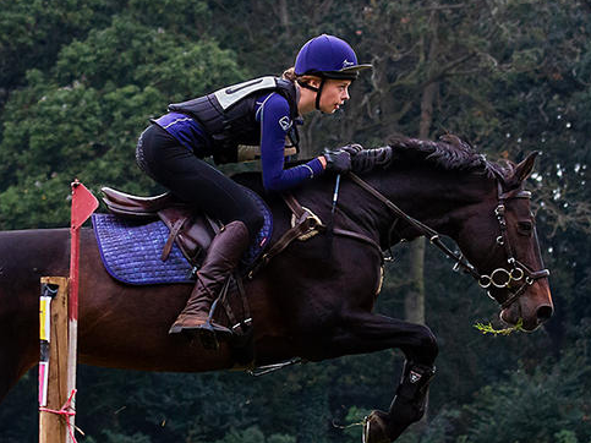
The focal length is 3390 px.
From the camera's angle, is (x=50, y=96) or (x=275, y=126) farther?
(x=50, y=96)

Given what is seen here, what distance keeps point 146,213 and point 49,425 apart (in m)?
3.12

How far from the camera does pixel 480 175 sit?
71.2 ft

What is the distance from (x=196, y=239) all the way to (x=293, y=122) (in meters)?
0.95

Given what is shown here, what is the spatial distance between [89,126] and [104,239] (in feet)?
190

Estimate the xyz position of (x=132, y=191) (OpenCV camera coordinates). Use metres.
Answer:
(-3.70, -0.68, 77.13)

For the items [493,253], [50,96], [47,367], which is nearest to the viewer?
[47,367]

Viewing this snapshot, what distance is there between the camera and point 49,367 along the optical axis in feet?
57.6

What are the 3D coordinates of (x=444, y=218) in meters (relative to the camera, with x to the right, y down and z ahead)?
(0.95, -0.02, 21.57)

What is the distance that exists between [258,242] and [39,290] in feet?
4.52

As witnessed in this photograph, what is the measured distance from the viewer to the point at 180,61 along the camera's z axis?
79882 millimetres

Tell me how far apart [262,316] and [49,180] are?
188ft

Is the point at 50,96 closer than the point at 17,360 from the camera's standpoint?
No

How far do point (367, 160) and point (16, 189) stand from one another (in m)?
56.0

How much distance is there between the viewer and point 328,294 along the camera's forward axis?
788 inches

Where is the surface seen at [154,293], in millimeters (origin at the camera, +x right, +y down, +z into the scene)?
(-815, 415, 19647)

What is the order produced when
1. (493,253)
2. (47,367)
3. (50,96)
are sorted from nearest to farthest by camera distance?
(47,367), (493,253), (50,96)

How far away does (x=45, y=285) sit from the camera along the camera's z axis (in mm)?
17684

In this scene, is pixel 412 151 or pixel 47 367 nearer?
pixel 47 367

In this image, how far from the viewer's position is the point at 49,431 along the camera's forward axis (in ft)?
57.6

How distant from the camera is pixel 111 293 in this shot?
1956 cm

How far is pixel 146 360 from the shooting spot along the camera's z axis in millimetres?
19867

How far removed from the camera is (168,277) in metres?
19.7
